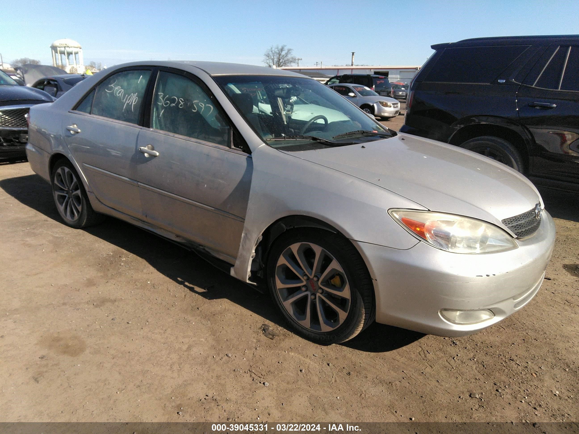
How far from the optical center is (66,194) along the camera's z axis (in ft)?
14.3

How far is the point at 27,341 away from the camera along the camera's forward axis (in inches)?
104

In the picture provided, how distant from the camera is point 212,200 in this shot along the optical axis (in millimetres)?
2932

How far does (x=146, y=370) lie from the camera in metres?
2.43

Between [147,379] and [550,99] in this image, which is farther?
[550,99]

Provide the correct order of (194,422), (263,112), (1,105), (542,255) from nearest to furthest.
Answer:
(194,422) < (542,255) < (263,112) < (1,105)

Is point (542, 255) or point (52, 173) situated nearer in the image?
point (542, 255)

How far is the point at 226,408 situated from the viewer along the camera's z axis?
2172 mm

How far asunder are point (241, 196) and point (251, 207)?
0.12 meters

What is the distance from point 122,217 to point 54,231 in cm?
109

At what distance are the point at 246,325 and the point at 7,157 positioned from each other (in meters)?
5.96

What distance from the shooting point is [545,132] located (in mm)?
4660

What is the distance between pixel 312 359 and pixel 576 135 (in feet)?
12.6

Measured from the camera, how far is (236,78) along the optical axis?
3.21m

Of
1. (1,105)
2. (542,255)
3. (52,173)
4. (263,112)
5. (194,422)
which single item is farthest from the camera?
(1,105)

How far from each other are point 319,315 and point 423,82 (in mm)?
3990

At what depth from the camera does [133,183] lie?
3461mm

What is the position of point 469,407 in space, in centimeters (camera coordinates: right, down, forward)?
(94, 99, 223)

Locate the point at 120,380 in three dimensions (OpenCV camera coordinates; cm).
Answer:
(-92, 89, 234)

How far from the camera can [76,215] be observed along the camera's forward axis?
4332mm

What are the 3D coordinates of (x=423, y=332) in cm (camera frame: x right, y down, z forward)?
(73, 63, 234)

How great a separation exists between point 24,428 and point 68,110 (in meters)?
3.00

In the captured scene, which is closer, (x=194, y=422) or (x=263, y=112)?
(x=194, y=422)
